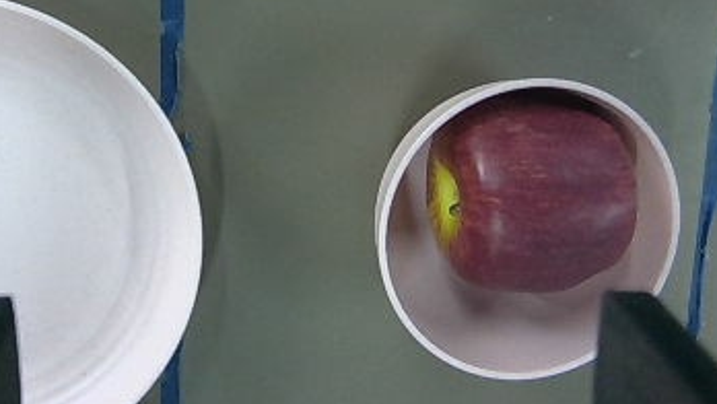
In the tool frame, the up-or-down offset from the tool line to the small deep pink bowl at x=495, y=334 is 114 mm down.
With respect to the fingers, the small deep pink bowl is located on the right.
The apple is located 229 mm from the end effector's fingertips.
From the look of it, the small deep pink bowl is 405 mm from the camera.
